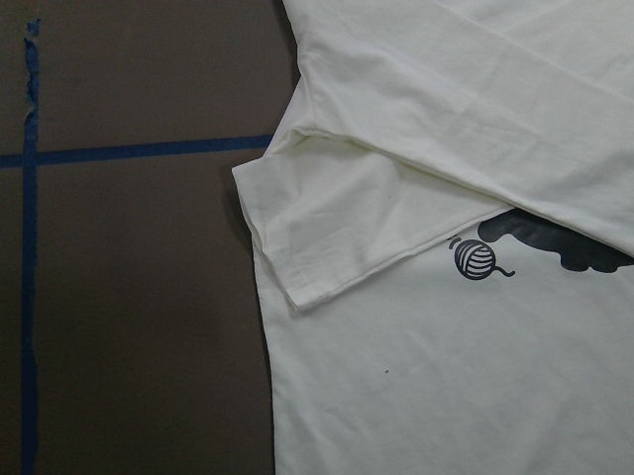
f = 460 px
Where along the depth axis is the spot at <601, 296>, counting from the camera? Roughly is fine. approx. 344 millimetres
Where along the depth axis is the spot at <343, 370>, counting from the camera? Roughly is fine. approx. 316 millimetres
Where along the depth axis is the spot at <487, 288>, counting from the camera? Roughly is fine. approx. 338 millimetres
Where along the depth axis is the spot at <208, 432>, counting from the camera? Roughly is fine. approx. 300 millimetres
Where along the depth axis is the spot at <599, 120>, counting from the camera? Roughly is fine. approx. 378 millimetres
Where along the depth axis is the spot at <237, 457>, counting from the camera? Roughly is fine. approx. 298 millimetres
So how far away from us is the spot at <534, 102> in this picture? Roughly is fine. approx. 376 millimetres
